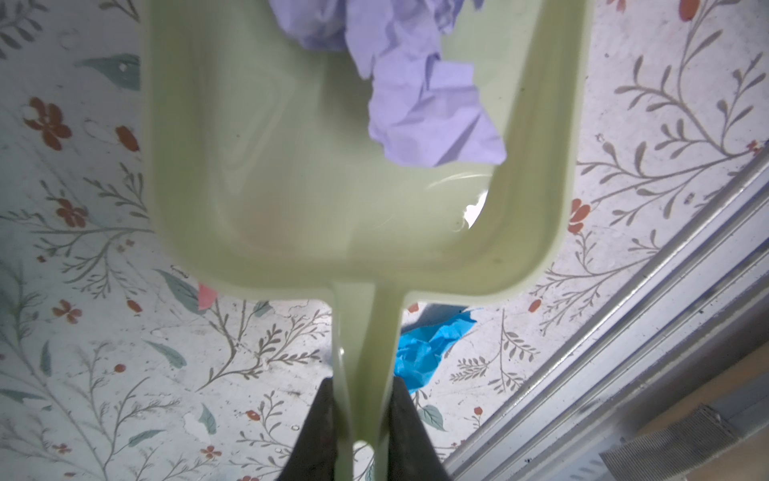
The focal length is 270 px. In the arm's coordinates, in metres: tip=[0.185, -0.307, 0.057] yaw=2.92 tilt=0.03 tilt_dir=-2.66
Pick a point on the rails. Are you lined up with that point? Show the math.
Rails: at (624, 354)
Spot straight below the gripper: (356, 292)
Gap right in the image ≈ 0.170 m
Gap up in the image ≈ -0.049 m
Image right, in the arm's axes = (cos(yaw), sin(yaw)) = (cos(2.92), sin(2.92)) = (-0.976, 0.220)
Image up, in the arm's axes = (-sin(yaw), cos(yaw)) = (-0.220, -0.976)
Move = gap right × image right + gap up × image up = 0.170 × (-0.976, 0.220) + (-0.049) × (-0.220, -0.976) = (-0.155, 0.085) m
Goal = tip + move = (0.185, -0.307) + (-0.155, 0.085) = (0.030, -0.222) m
Length of the move = √((-0.155)² + 0.085²) = 0.177 m
Lined up (within 0.02 m)? 0.177 ≥ 0.02, so no
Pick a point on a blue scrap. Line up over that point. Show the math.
Blue scrap: at (429, 350)
Spot straight below the gripper: (356, 292)
Gap right in the image ≈ 0.040 m
Gap up in the image ≈ -0.032 m
Image right, in the arm's axes = (cos(yaw), sin(yaw)) = (cos(2.92), sin(2.92)) = (-0.976, 0.220)
Image up, in the arm's axes = (-sin(yaw), cos(yaw)) = (-0.220, -0.976)
Move = gap right × image right + gap up × image up = 0.040 × (-0.976, 0.220) + (-0.032) × (-0.220, -0.976) = (-0.032, 0.040) m
Goal = tip + move = (0.185, -0.307) + (-0.032, 0.040) = (0.153, -0.267) m
Length of the move = √((-0.032)² + 0.040²) = 0.051 m
Already lined up (within 0.02 m)? 0.051 ≥ 0.02, so no
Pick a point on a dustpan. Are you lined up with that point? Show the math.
Dustpan: at (270, 166)
Spot straight below the gripper: (356, 292)
Gap right in the image ≈ -0.030 m
Gap up in the image ≈ 0.067 m
Image right, in the arm's axes = (cos(yaw), sin(yaw)) = (cos(2.92), sin(2.92)) = (-0.976, 0.220)
Image up, in the arm's axes = (-sin(yaw), cos(yaw)) = (-0.220, -0.976)
Move = gap right × image right + gap up × image up = -0.030 × (-0.976, 0.220) + 0.067 × (-0.220, -0.976) = (0.015, -0.072) m
Goal = tip + move = (0.185, -0.307) + (0.015, -0.072) = (0.200, -0.379) m
Length of the move = √(0.015² + (-0.072)²) = 0.074 m
Lined up (within 0.02 m)? 0.074 ≥ 0.02, so no
